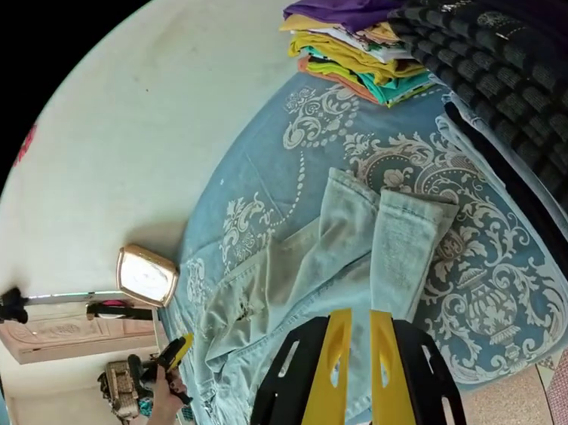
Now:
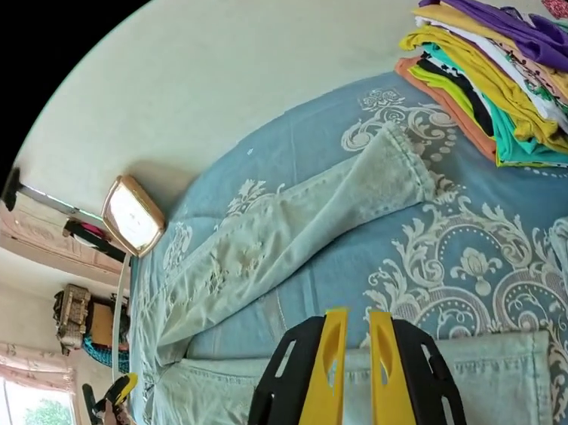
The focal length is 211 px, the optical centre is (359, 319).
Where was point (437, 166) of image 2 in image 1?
[351, 129]
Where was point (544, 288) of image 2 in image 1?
[452, 169]
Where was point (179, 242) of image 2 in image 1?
[196, 274]
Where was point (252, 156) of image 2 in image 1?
[225, 184]
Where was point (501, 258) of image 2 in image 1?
[411, 165]
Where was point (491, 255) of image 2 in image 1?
[403, 167]
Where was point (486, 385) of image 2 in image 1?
[433, 251]
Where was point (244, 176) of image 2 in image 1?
[225, 201]
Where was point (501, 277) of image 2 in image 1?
[416, 177]
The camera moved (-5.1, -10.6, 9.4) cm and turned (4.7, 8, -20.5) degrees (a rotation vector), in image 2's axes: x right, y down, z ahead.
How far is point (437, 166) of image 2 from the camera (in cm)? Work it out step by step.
Match in image 1: (351, 129)
Lens distortion: too large to triangulate
Estimated depth ≈ 25.4 cm
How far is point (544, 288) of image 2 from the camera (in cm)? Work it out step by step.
Match in image 1: (452, 169)
Lens distortion: too large to triangulate
Estimated depth ≈ 18.8 cm
